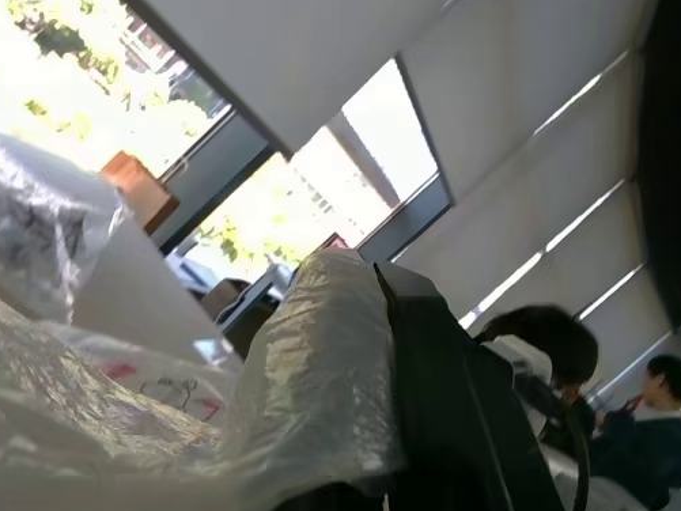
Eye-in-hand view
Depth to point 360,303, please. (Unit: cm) 8 centimetres
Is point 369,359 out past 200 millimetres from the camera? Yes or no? no
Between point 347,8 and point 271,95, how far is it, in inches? 11 inches
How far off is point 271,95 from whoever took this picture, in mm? 1374 millimetres
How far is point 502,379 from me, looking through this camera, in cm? 7 centimetres
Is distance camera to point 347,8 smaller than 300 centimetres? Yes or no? yes
